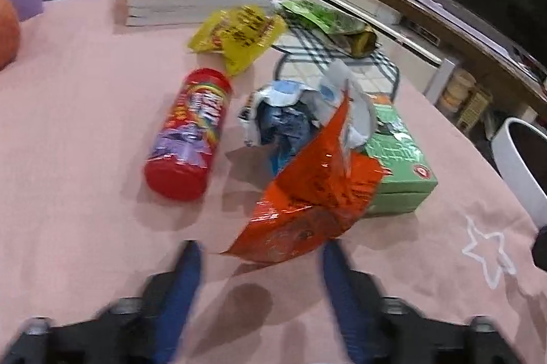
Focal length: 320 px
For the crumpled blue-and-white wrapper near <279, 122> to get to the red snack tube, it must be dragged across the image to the left.
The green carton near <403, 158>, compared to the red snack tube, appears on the right side in the image.
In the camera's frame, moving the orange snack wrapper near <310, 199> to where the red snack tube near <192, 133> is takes 0.054 m to the left, 0.030 m up and 0.043 m forward.
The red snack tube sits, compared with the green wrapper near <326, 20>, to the left in the photo.
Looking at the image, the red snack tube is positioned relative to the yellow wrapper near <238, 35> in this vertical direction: down.
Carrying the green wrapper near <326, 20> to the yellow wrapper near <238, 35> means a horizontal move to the left in the frame.
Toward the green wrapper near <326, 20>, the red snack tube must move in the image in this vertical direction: up.
